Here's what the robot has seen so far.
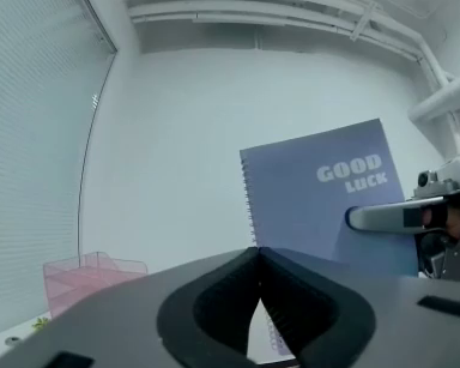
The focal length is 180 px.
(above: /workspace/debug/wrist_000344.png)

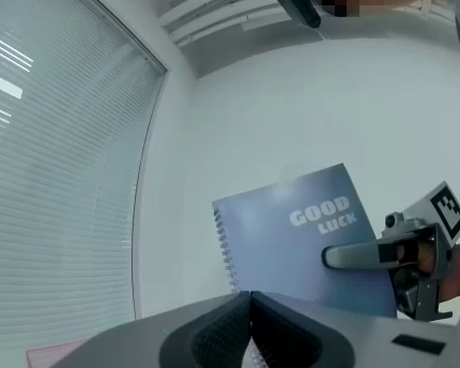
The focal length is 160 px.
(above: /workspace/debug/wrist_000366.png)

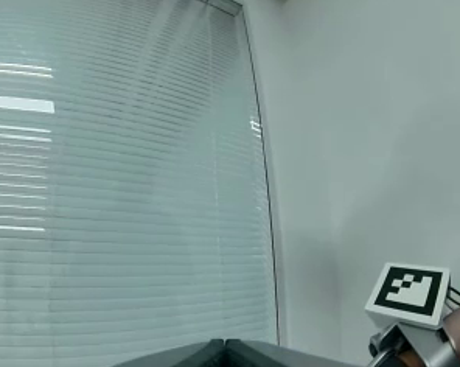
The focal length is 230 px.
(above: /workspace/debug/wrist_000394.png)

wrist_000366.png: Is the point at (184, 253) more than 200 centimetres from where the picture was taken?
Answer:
no
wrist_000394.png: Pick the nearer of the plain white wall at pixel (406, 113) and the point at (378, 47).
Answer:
the plain white wall at pixel (406, 113)
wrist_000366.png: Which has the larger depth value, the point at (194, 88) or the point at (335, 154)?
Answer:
the point at (194, 88)
